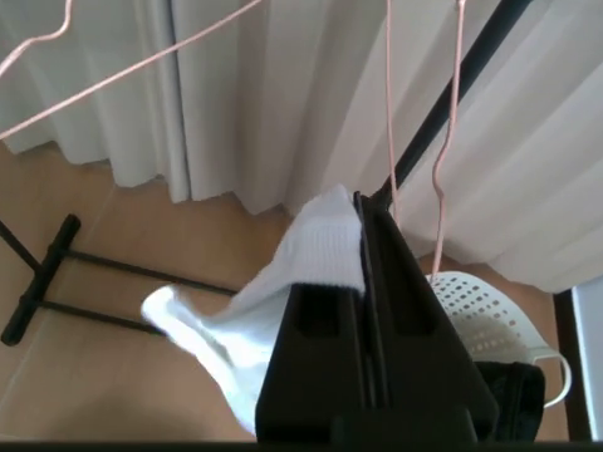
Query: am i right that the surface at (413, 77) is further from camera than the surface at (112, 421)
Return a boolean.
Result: false
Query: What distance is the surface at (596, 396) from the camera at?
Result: It's roughly 123.5 centimeters from the lens.
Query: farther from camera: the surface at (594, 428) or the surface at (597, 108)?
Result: I think the surface at (594, 428).
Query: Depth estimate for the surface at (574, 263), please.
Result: That's 129.2 centimeters.
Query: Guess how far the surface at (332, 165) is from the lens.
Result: It's roughly 108.1 centimeters from the lens.
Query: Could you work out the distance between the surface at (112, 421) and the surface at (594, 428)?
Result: The distance is about 141.3 centimeters.
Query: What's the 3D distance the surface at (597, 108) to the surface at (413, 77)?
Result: Roughly 36.9 centimeters.
